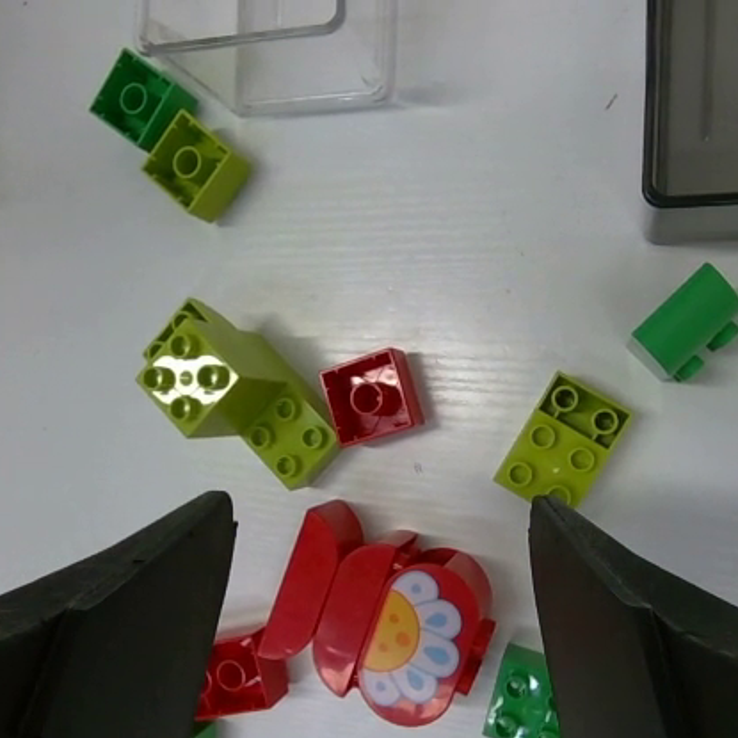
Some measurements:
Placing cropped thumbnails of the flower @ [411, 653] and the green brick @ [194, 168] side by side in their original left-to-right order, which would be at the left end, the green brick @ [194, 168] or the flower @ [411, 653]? The green brick
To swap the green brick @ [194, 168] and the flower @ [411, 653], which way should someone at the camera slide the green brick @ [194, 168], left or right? Right
